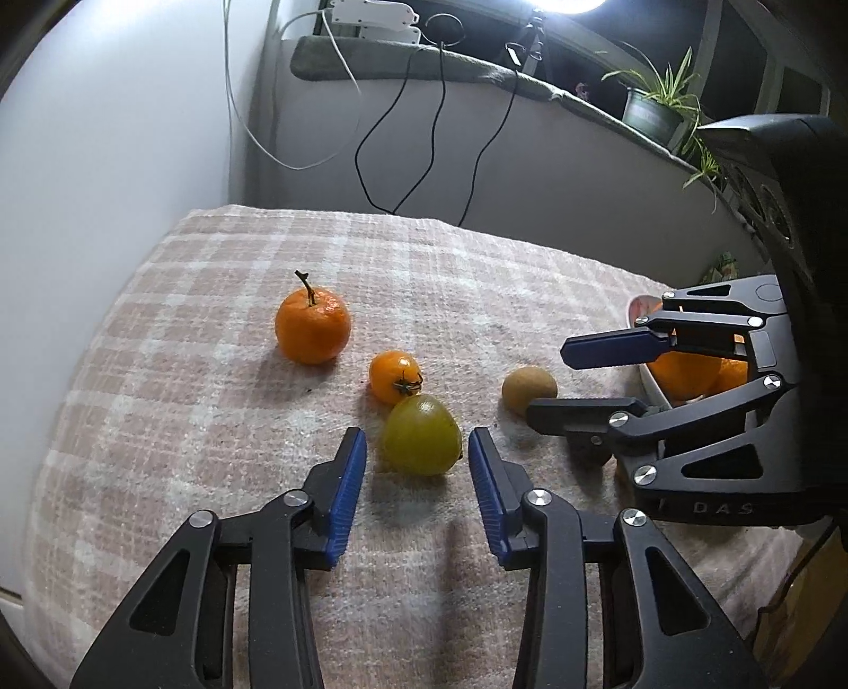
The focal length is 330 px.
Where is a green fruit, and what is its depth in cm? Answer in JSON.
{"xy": [422, 439], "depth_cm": 11.6}
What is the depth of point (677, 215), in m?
0.549
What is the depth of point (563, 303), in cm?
24.3
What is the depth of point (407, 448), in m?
0.116
